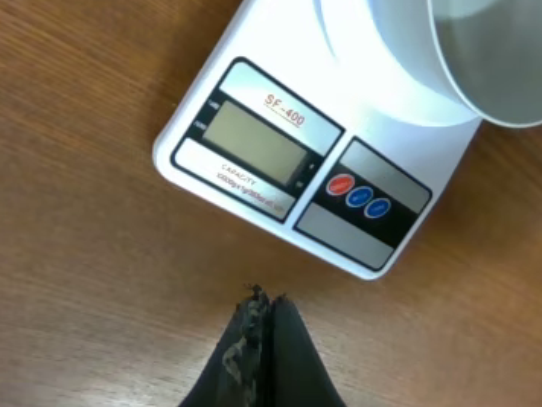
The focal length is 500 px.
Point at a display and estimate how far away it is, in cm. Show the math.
Location: (236, 133)
Endpoints: (244, 161), (267, 125)
Apparent size = √((267 − 244)² + (161 − 125)²) = 43 px
Real size ≈ 1.9 cm
Depth = focal length × real size ÷ apparent size = 500 × 1.9 ÷ 43 = 22.1 cm
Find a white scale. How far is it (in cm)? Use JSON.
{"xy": [308, 139], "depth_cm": 23.6}
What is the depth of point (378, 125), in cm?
24.9
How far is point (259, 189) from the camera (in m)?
0.23
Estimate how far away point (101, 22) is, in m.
0.20
